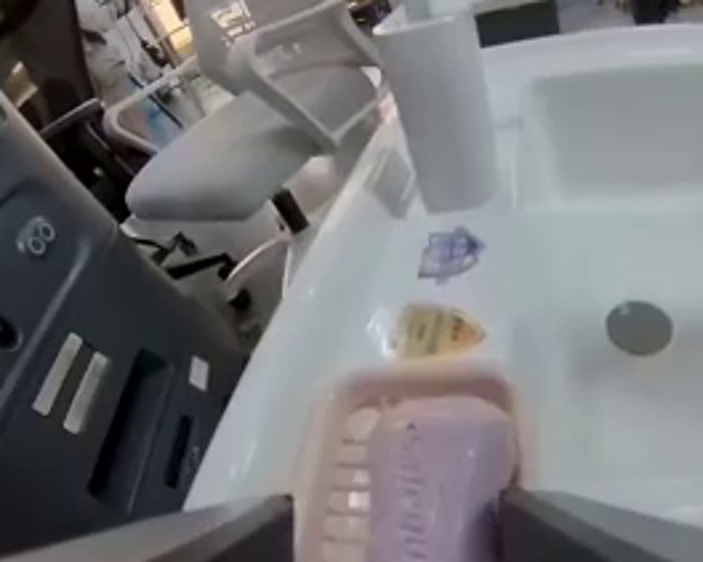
Q1. The spot at pixel (x=400, y=105) vs the spot at pixel (x=89, y=438): is the first one farther from the camera? (Y/N)
A1. N

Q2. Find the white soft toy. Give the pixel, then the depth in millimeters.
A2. This photo doesn't show any white soft toy.

Q3. quick check: the spot at pixel (x=270, y=243) or the pink dish at (x=334, y=427) closer to cam?
A3. the pink dish at (x=334, y=427)

